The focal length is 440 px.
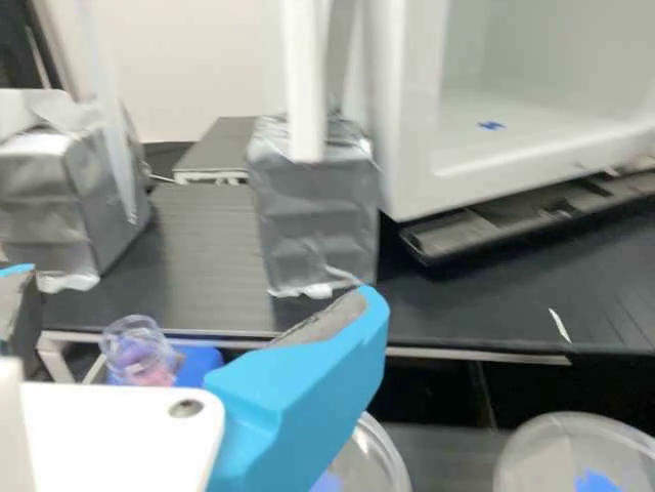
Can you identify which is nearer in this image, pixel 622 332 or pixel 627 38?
pixel 622 332

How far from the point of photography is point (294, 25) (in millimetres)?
281

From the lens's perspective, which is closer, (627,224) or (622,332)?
(622,332)

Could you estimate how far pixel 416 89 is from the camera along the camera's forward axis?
0.317 meters

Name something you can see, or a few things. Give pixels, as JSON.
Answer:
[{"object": "blue holder", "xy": [197, 361]}, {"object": "clear tube", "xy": [140, 355]}]

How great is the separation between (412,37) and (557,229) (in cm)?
23.3

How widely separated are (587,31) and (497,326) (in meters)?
0.341

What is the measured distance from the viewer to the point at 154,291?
1.346 ft

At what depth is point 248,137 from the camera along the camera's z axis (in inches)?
30.00

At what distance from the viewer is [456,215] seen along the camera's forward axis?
42.0cm

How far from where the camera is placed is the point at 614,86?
45.6 cm

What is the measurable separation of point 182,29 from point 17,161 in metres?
0.868

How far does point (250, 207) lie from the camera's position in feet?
1.738

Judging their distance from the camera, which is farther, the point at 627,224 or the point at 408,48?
the point at 627,224

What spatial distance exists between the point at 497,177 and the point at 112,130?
1.171 ft

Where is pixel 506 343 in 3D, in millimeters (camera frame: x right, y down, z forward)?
(132, 74, 340)

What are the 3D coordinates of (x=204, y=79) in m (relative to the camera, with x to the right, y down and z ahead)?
(-0.329, -0.429, 1.160)

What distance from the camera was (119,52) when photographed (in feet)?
3.809
